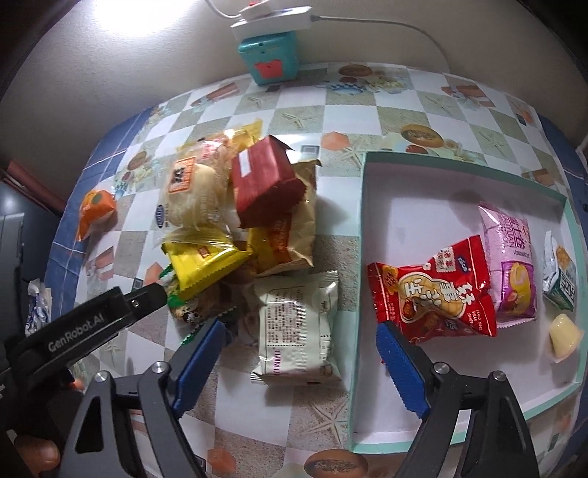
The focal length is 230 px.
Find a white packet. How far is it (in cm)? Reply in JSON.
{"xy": [298, 307], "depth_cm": 15.7}
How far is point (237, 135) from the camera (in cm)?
19.4
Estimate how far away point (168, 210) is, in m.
0.158
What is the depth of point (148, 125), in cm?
33.2
